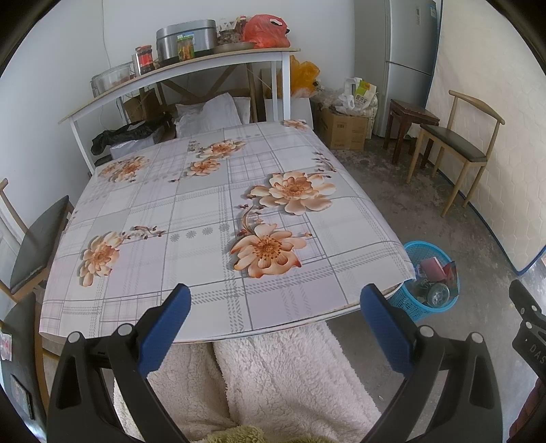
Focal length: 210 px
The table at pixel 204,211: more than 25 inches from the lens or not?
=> no
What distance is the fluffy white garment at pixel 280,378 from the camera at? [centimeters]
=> about 16.4 centimeters
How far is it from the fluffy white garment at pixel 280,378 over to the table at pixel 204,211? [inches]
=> about 9.5 inches
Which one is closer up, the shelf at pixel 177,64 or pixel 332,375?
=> pixel 332,375
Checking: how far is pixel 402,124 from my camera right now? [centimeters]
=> about 102.9 centimeters
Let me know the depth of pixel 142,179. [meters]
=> about 0.393 meters
